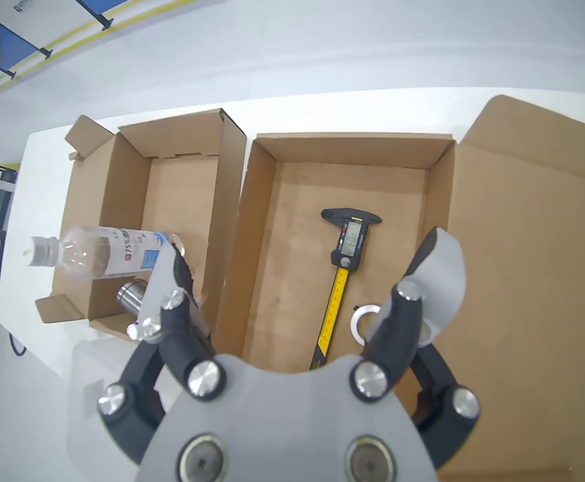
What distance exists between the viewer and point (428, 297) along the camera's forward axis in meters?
0.081

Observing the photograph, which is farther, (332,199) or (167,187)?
(167,187)

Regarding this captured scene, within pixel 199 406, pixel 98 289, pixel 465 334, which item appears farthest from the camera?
pixel 98 289

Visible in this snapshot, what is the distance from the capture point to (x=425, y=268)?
85 millimetres

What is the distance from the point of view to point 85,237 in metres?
0.231

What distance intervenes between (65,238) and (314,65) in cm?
143.1

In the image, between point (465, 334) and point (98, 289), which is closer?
point (465, 334)

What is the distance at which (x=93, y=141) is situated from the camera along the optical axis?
389 millimetres

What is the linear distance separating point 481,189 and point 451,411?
0.193 m

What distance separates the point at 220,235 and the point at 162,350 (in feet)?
0.739

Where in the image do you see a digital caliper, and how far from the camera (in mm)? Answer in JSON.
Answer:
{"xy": [348, 256], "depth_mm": 259}

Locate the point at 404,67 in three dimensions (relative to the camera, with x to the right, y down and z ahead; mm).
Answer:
(569, -826, 1059)

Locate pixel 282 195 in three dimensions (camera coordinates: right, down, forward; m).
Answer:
(-0.013, -0.051, 0.311)

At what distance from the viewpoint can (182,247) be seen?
13.75 inches

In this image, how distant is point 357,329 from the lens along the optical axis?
25.5 centimetres

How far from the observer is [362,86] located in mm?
1116

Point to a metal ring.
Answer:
(363, 322)

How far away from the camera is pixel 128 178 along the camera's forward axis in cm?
37.4

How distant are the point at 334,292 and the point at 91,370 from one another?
365 millimetres
